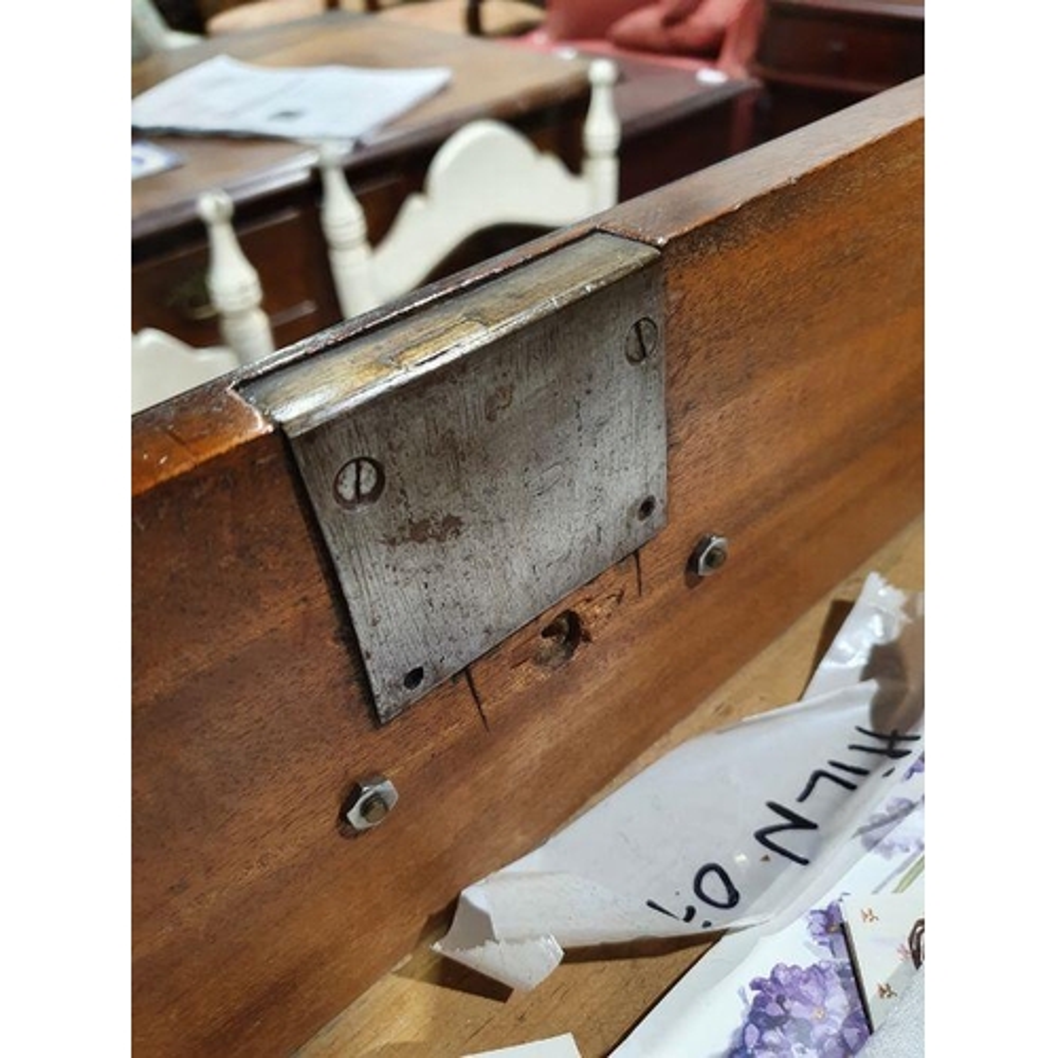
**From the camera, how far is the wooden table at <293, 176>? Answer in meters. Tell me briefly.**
The range from the camera to the wooden table at <293, 176> is 2.047 m.

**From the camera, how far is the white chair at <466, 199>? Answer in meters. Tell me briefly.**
The range from the camera to the white chair at <466, 199> is 1.967 m.

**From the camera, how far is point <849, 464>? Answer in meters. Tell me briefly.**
The range from the camera to point <849, 464> is 1.437 m.

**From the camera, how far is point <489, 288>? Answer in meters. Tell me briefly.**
The range from the camera to point <489, 288> is 1.133 m.

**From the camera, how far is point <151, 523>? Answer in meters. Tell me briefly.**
The range from the camera to point <151, 523> is 1.013 m.

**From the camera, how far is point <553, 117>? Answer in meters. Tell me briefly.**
The range from the camera to point <553, 117> is 2.361 m.

